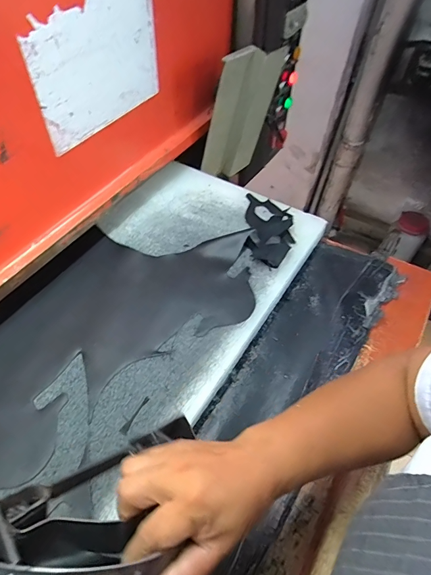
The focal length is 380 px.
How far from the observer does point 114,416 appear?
1.551ft

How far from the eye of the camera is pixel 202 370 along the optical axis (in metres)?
0.521

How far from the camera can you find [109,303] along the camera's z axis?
1.854ft

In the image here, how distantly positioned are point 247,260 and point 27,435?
0.420 m

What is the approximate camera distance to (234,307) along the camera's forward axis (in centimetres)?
58.7

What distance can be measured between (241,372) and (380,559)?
0.334 meters

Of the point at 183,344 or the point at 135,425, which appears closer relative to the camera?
the point at 135,425

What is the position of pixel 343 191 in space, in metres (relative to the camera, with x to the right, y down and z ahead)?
(0.693, -0.517, 2.078)

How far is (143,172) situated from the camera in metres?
0.688

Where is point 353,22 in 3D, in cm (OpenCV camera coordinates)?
(44.9, -86.3, 126.2)

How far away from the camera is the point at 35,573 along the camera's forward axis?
222 millimetres

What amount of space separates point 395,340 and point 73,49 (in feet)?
2.008

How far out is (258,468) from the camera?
11.80 inches

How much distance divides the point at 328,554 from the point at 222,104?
739 millimetres

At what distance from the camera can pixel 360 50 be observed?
1.347 meters

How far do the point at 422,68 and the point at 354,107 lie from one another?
0.923 feet

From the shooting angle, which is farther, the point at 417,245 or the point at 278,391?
the point at 417,245

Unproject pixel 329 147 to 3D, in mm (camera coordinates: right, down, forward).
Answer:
(536, -660, 1806)

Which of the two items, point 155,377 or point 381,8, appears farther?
point 381,8

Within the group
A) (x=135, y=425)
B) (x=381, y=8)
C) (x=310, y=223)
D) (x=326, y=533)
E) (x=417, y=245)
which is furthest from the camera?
(x=417, y=245)

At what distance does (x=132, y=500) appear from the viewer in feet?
0.882

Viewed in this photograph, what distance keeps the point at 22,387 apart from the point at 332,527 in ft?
1.329

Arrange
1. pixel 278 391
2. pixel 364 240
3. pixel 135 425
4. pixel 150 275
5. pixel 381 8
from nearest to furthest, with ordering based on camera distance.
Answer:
pixel 135 425, pixel 278 391, pixel 150 275, pixel 381 8, pixel 364 240
